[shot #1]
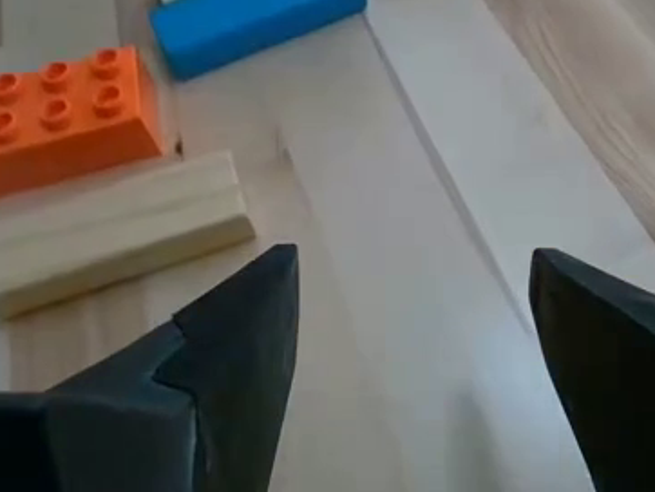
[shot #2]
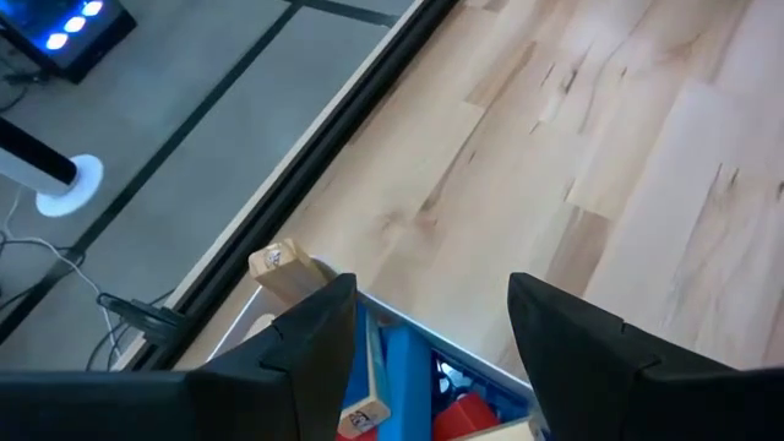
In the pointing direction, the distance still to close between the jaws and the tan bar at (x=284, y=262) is eight centimetres.
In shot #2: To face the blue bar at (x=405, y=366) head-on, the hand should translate one centimetre left and eight centimetres down.
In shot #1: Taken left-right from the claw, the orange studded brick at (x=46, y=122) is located ten centimetres left.
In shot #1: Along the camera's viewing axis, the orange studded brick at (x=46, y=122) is seventeen centimetres out.
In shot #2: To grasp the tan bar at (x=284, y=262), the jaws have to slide left.
